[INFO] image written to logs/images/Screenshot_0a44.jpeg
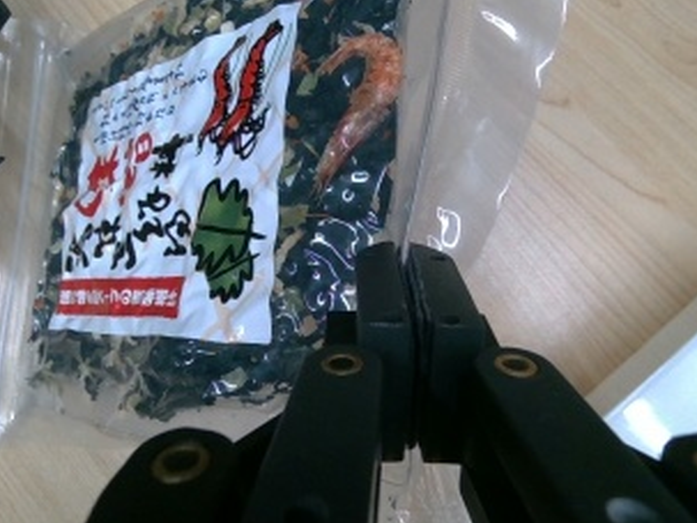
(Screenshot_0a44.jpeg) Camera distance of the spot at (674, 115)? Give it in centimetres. about 23.9 cm
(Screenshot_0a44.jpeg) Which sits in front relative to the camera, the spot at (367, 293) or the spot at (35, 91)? the spot at (367, 293)
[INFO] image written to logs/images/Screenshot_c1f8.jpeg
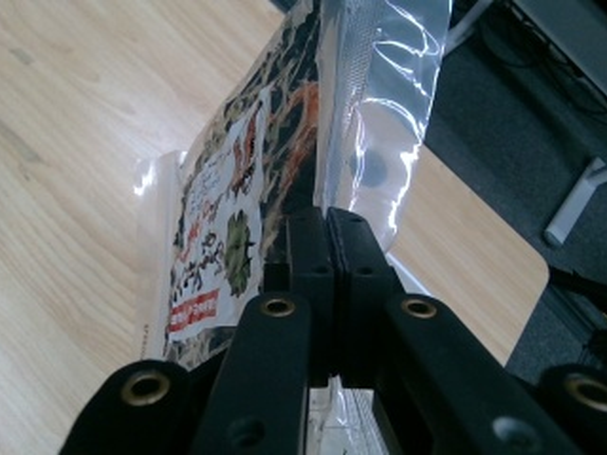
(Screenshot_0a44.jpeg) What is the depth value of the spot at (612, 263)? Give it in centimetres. about 22.6 cm
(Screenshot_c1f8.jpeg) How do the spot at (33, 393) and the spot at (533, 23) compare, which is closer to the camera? the spot at (33, 393)
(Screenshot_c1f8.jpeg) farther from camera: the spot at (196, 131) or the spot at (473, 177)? the spot at (473, 177)
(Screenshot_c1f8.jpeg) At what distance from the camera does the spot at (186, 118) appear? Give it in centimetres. about 41.9 cm
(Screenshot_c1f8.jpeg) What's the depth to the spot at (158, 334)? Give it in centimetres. about 34.1 cm
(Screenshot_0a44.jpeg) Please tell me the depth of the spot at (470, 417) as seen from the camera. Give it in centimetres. about 7.6 cm
